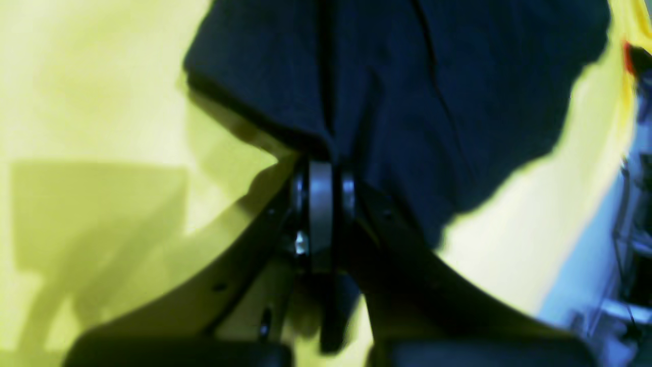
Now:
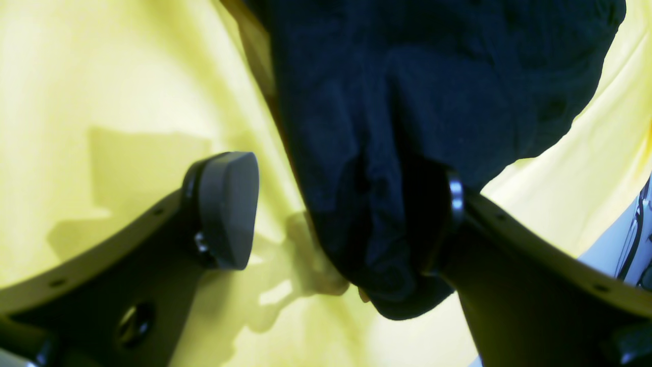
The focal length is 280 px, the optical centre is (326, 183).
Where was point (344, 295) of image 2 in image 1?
hidden
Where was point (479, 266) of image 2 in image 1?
on the gripper
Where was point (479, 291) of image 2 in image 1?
on the gripper
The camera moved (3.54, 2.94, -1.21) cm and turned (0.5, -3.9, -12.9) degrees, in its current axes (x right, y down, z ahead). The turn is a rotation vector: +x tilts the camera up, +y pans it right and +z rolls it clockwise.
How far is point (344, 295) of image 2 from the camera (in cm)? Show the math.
Same point in image 1: hidden, so can't triangulate
Estimated depth: about 19.5 cm
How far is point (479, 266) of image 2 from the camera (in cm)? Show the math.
Same point in image 1: it moves with the camera, so can't triangulate
Estimated depth: about 7.2 cm
